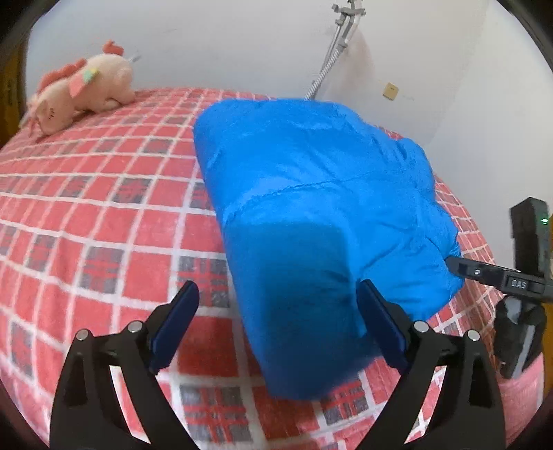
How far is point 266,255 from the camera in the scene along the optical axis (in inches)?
4.06

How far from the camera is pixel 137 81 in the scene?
658mm

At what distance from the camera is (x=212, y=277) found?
158 mm

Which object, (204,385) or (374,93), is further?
(374,93)

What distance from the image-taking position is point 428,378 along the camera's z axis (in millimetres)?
40

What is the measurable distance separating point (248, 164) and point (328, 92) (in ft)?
3.394

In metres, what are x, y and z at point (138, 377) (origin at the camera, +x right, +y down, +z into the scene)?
(-0.043, 0.046, 0.042)

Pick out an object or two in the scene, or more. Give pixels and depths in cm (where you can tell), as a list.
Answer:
- pink plush toy [80,90]
- blue padded jacket [311,194]: 12.3 cm
- red checked bedspread [104,215]: 16.0 cm
- metal hose [330,63]: 64.5 cm

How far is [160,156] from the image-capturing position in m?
0.241

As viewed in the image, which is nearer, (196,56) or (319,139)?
(319,139)

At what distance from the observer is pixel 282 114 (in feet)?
0.598

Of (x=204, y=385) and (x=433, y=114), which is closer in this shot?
(x=204, y=385)

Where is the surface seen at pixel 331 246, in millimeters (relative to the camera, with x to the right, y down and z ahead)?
(28, 10, 109)

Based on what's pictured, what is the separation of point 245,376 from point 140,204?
0.183 metres

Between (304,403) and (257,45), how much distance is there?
3.518 ft

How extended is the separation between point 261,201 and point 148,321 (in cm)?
8.4

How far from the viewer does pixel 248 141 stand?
15.1cm

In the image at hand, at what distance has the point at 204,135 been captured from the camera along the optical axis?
0.598ft
